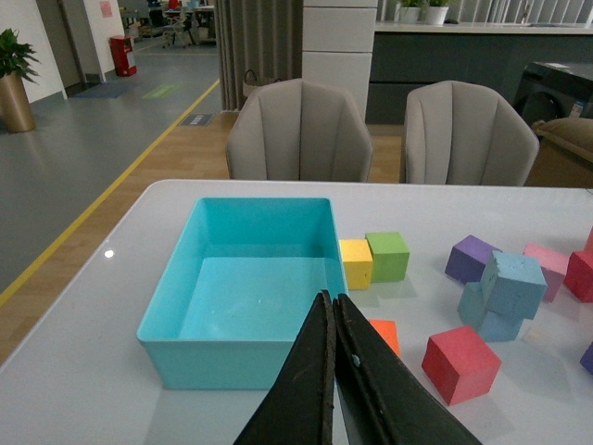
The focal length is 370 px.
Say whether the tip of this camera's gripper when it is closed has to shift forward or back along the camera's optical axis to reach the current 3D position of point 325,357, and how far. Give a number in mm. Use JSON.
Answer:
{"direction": "back", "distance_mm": 28}

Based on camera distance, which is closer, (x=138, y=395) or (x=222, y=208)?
(x=138, y=395)

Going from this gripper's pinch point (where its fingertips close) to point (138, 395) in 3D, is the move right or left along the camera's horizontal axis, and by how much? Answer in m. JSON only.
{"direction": "left", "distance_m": 0.200}

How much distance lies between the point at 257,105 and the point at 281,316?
2.235 ft

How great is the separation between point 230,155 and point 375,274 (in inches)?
25.41

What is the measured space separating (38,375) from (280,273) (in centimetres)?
36.4

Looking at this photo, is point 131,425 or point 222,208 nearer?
point 131,425

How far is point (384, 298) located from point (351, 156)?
22.00 inches

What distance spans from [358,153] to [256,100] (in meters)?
0.321

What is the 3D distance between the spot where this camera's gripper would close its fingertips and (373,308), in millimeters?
494

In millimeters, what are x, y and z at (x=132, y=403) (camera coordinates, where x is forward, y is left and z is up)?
(437, 195, -210)

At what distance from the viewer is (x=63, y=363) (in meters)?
0.485

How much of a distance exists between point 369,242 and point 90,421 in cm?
44.9

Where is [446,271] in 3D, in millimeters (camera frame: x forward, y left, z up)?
(635, -259, -75)

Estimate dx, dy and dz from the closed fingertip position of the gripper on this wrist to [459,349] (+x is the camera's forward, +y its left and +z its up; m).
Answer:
(0.328, -0.182, -0.120)

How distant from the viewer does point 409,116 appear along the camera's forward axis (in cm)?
103.6

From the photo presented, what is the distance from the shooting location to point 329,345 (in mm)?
77

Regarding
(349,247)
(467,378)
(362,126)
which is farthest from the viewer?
(362,126)

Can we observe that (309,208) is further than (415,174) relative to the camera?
No

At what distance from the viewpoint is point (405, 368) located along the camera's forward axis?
7.1cm

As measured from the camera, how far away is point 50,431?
0.410m

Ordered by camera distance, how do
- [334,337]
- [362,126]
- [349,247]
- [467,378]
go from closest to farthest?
[334,337]
[467,378]
[349,247]
[362,126]

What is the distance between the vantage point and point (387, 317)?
0.556 m

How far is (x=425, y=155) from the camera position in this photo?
1.064m

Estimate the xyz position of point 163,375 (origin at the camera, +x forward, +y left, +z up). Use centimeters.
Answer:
(42.7, 15.3, -17.1)

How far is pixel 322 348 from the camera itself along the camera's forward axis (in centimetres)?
7.6

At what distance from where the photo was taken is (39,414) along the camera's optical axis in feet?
1.400
